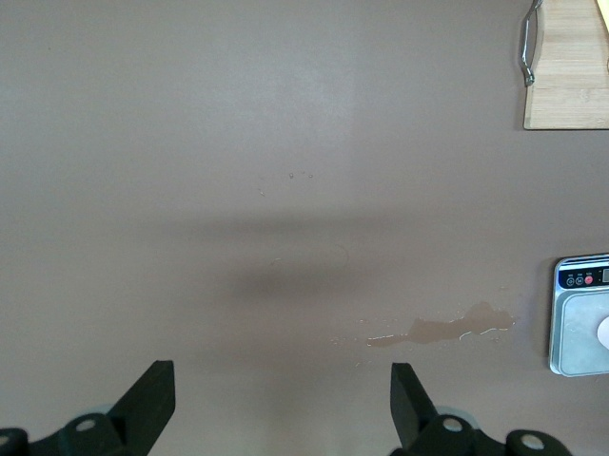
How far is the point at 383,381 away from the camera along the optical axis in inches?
24.42

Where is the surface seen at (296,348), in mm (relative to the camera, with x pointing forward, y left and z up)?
(600, 18, -189)

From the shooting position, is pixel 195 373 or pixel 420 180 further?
pixel 195 373

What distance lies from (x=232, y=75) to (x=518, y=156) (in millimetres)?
429

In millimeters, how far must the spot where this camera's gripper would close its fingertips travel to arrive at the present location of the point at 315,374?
482

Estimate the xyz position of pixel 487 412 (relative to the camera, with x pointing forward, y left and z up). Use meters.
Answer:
(0.644, -0.317, -0.319)

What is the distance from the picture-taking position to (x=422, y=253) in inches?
22.53

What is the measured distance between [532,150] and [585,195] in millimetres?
116

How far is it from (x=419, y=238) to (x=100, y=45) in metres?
0.524

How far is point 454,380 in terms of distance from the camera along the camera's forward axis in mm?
626

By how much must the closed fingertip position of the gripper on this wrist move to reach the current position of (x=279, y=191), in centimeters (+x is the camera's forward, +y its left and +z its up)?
(37.7, 3.1, 12.2)

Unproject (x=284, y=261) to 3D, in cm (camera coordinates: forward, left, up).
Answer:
(56.6, 3.6, -4.5)

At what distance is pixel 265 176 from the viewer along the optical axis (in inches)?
21.08

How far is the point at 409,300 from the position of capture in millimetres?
589

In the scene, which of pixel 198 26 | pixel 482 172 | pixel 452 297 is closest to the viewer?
pixel 198 26

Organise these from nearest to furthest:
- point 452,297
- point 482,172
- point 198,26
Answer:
point 198,26 → point 482,172 → point 452,297

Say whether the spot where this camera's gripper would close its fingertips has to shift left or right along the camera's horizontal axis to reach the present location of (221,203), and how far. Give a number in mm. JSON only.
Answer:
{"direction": "left", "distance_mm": 116}

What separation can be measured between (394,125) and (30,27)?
1.643 feet

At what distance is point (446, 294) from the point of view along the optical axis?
0.590 m

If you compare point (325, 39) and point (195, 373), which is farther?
point (195, 373)

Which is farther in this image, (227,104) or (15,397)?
(15,397)

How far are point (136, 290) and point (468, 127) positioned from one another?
0.553m

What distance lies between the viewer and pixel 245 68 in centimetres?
50.1

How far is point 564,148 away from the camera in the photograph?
21.41 inches

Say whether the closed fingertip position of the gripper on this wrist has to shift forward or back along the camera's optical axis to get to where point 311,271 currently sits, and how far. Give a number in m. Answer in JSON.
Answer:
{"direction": "forward", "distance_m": 0.407}

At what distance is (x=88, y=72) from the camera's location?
19.43 inches

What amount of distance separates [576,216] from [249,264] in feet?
1.679
